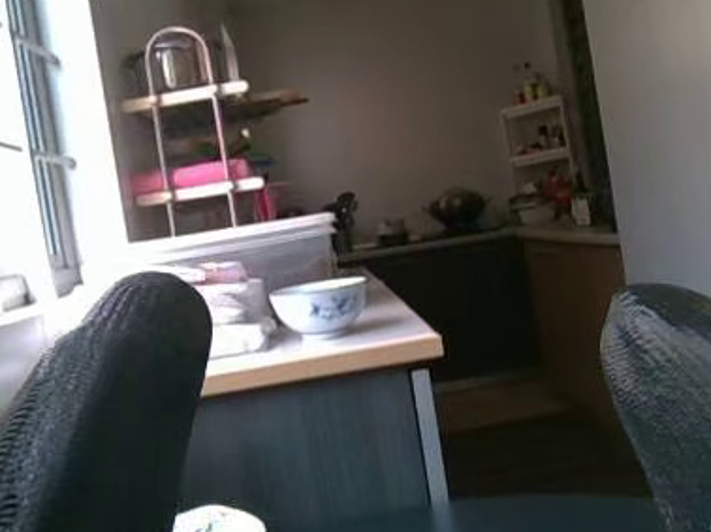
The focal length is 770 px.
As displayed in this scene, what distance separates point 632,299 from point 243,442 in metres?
0.762

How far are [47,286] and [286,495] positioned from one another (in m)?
0.443

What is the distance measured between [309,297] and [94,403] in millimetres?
789

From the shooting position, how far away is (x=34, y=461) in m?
0.064

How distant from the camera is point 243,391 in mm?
815

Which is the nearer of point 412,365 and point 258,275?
point 412,365

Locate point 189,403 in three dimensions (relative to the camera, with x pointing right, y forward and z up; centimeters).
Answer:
(-2.1, 9.8, -1.7)

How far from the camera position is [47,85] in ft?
3.865

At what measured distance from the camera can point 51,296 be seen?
101.8 centimetres

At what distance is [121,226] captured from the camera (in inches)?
47.43

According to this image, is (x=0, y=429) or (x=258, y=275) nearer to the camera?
(x=0, y=429)

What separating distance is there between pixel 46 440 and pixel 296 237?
98.4 centimetres

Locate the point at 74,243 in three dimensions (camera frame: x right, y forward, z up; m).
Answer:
(-0.439, 1.196, 0.036)

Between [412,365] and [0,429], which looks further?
[412,365]

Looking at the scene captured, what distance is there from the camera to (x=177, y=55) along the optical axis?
51.53 inches

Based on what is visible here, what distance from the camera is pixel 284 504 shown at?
0.825 meters

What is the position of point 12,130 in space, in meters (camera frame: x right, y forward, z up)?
(-0.459, 1.014, 0.182)

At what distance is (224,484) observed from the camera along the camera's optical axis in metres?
0.821

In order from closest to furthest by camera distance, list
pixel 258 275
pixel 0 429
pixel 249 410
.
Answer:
pixel 0 429
pixel 249 410
pixel 258 275

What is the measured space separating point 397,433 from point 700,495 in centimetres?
76.1

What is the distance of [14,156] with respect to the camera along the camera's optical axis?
1.006 m

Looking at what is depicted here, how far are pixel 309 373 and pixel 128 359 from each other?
736 mm

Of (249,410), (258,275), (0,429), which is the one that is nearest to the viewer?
(0,429)
